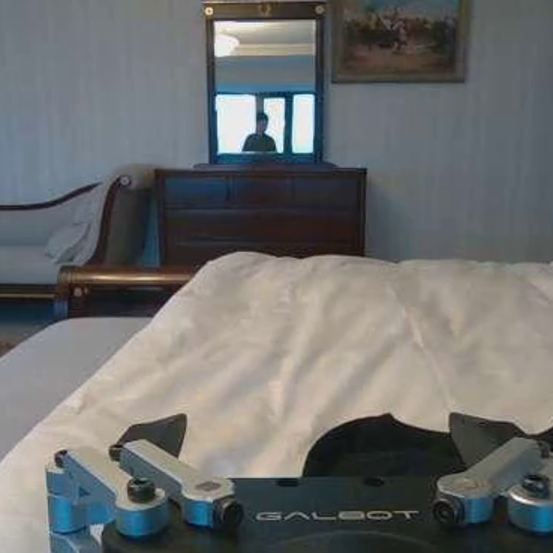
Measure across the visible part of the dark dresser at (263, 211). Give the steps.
Physical span: about 114.0 cm
Endpoints: (159, 218), (365, 206)
Apparent span = sqrt((365 - 159)^2 + (218 - 206)^2) = 206 px
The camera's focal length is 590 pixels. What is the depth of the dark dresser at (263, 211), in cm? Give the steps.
Depth = focal length * physical span / apparent span = 590 * 114.0 / 206 = 326.5 cm
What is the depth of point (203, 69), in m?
3.566
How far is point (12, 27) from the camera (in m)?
3.557
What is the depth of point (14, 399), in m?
1.196
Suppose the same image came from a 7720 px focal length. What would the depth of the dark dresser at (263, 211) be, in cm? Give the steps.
Depth = focal length * physical span / apparent span = 7720 * 114.0 / 206 = 4272.2 cm
